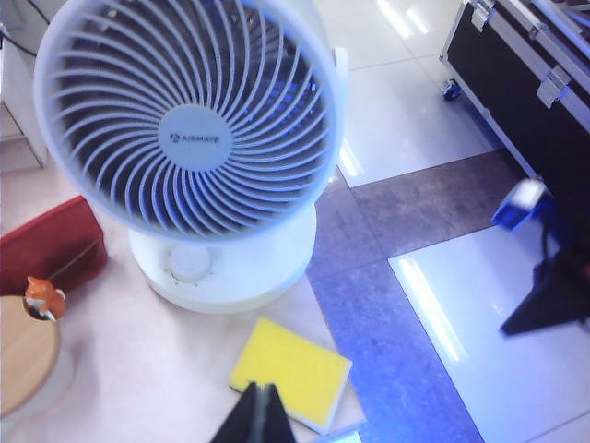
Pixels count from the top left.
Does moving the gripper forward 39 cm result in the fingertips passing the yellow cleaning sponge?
yes
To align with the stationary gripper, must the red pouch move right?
yes
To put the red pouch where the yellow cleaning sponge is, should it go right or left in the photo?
right
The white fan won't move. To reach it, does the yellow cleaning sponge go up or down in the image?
up
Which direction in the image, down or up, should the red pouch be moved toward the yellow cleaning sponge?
down
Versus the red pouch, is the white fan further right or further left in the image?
right
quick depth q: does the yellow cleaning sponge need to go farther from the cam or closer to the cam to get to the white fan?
closer
